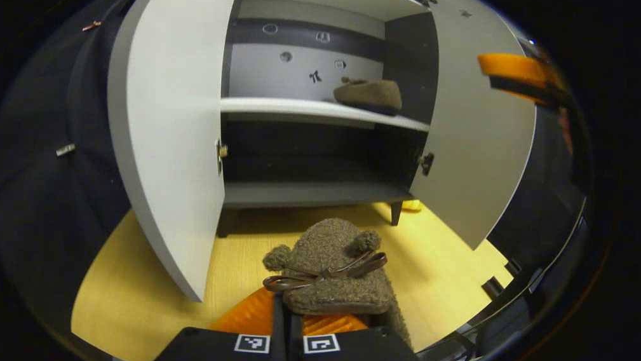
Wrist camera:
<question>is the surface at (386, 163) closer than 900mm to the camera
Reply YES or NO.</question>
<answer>YES</answer>
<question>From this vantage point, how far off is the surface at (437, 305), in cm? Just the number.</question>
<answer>29.7</answer>
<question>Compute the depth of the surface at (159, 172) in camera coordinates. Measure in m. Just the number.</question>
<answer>0.113</answer>
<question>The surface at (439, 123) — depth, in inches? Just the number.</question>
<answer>15.5</answer>
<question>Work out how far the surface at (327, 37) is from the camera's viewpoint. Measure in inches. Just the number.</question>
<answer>18.7</answer>
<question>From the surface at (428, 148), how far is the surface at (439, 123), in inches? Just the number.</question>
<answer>2.9</answer>
